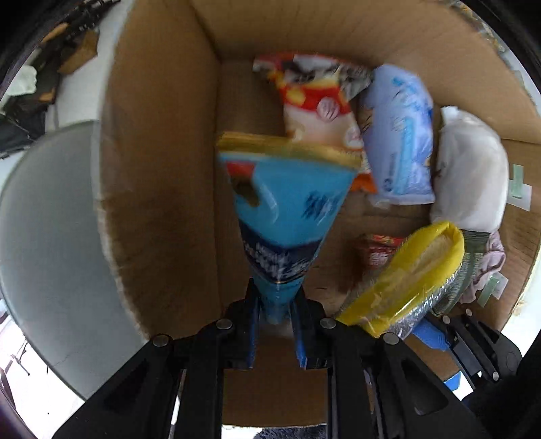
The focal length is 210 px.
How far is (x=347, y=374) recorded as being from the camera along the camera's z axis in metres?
0.046

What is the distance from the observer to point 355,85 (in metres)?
0.082

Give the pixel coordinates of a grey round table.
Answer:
(50,243)

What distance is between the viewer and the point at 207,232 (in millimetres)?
128

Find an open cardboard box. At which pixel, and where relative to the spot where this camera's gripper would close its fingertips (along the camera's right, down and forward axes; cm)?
(162, 169), offset (-4.4, -5.9, -5.7)

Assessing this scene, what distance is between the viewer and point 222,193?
129mm

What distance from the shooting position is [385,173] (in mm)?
95

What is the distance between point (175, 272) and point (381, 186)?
11.6 cm

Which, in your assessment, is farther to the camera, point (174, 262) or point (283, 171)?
point (174, 262)

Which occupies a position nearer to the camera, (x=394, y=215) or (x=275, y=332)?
(x=394, y=215)

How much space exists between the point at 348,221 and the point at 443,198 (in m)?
0.089

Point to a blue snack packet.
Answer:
(287, 209)

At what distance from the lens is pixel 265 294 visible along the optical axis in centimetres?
8.9

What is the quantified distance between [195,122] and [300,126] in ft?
0.183

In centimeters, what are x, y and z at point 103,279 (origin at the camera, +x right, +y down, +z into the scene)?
(-15.7, 4.9, 14.3)

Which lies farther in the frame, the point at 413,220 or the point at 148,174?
the point at 413,220

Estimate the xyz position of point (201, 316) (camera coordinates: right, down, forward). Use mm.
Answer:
(-47, 60, 126)

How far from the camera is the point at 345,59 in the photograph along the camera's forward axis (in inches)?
3.27

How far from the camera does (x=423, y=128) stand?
81 millimetres

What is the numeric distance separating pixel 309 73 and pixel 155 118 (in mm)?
70
